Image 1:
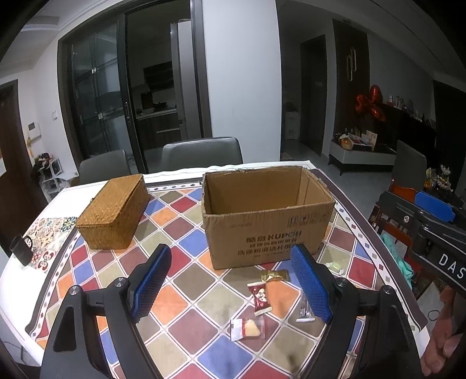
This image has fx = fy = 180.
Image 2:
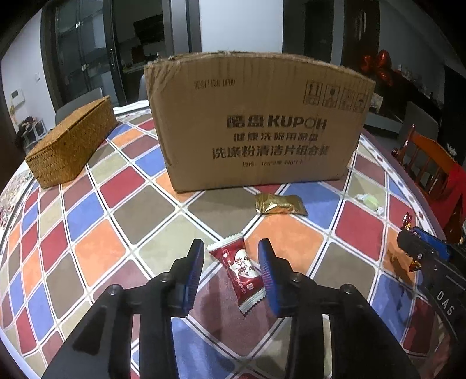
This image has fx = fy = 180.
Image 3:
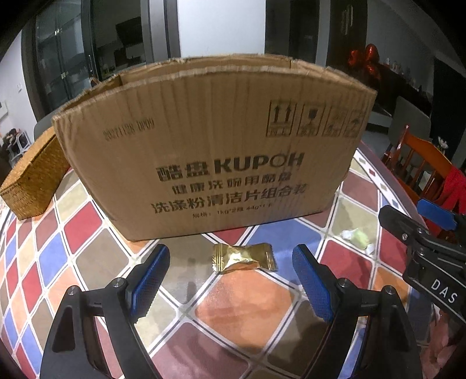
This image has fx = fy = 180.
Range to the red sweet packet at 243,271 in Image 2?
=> 5 inches
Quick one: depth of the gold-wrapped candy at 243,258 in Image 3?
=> 6 inches
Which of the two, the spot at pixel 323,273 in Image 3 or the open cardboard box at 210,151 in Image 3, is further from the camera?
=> the open cardboard box at 210,151 in Image 3
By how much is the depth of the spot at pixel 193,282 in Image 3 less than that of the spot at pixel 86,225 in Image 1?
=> 8 inches
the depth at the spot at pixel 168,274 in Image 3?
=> 6 inches
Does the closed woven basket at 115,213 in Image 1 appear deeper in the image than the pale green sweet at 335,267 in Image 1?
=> yes
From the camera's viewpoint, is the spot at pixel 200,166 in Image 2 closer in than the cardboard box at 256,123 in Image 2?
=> no
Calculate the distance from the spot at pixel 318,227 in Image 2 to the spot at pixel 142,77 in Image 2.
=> 29 inches
